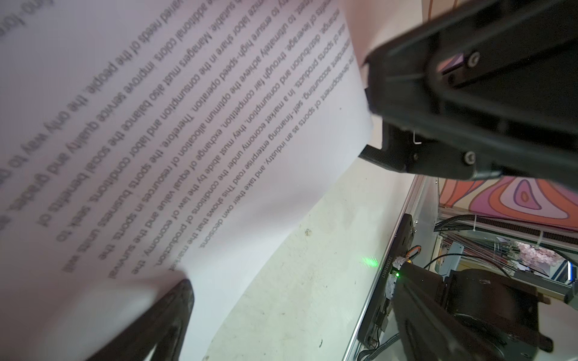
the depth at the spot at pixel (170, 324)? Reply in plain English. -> Judging by eye, the spot at pixel (170, 324) is 8.2 cm from the camera.
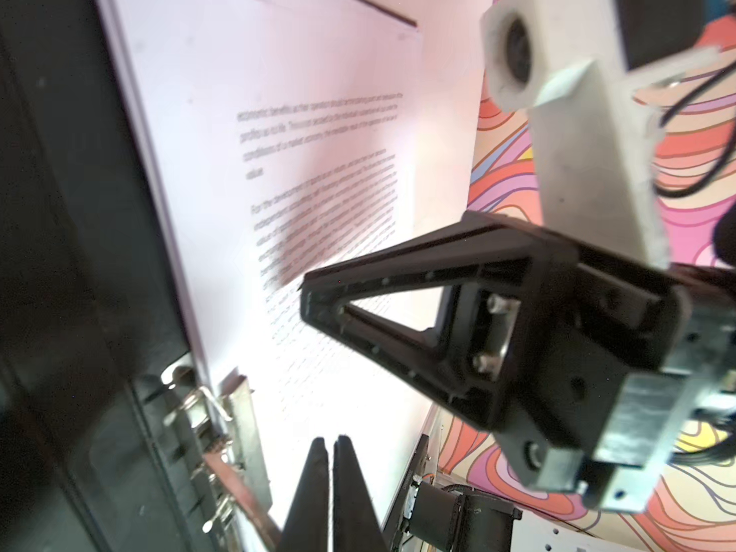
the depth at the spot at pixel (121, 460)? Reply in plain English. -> Judging by eye, the spot at pixel (121, 460) is 8.3 cm from the camera.
